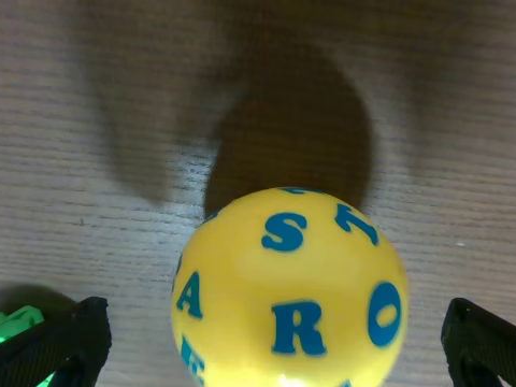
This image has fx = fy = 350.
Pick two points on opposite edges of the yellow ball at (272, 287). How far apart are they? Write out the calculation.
Physical span: about 5.9 cm
Opposite edges: (173, 287), (406, 287)
Span in pixels = 406 - 173 = 233 px
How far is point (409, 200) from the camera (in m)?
0.127
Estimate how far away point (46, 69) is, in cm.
10.4
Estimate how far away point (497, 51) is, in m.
0.105
